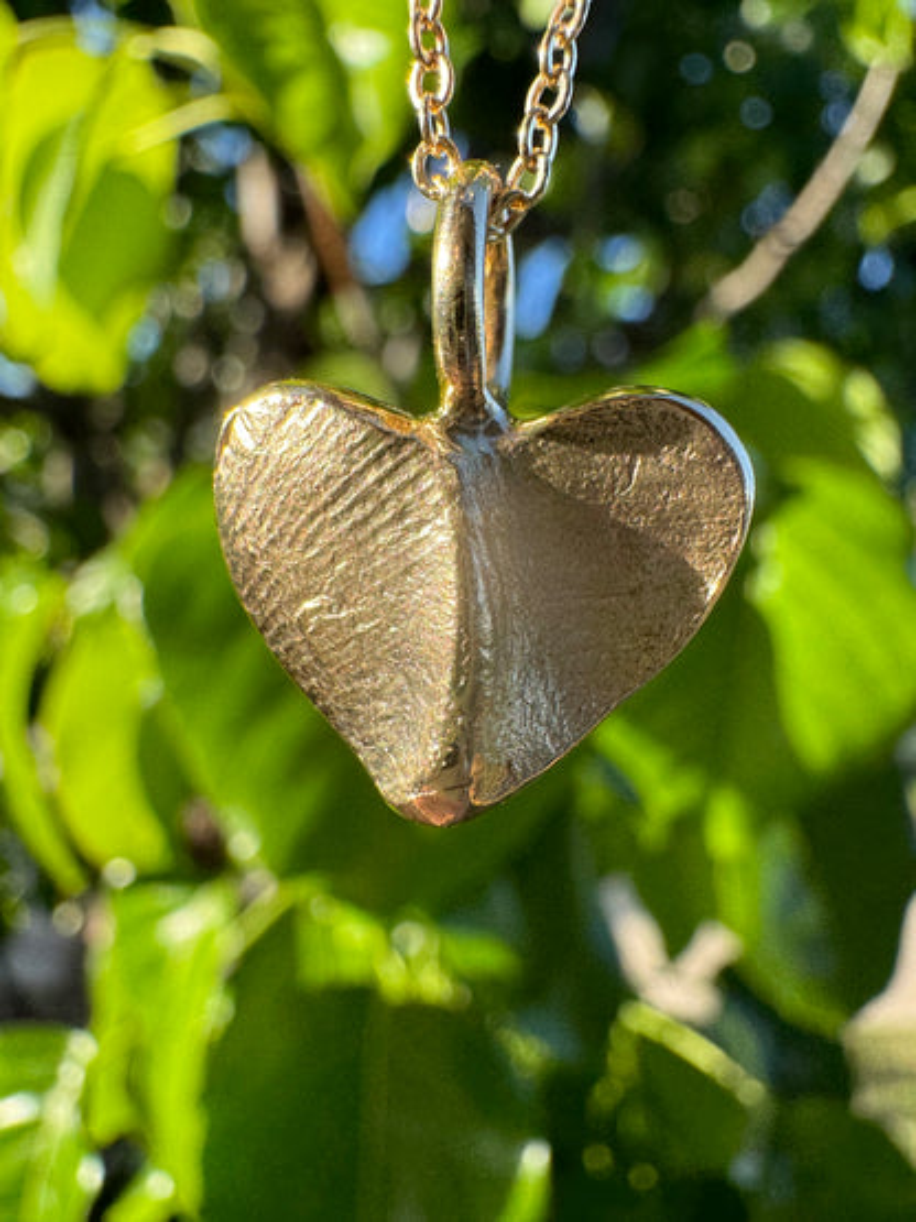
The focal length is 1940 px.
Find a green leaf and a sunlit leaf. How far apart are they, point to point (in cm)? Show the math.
Green leaf: at (291, 740), depth ≈ 25.3 cm
Sunlit leaf: at (157, 1020), depth ≈ 28.0 cm
Gap in the image plane ≈ 4.7 cm
Depth gap = 28.0 − 25.3 = 2.7 cm
Distance = √(gap in the image plane² + depth gap²) = √(4.7² + 2.7²) = 5.4 cm
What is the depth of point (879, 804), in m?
0.279
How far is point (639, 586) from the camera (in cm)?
20.1
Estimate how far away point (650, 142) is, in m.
0.388
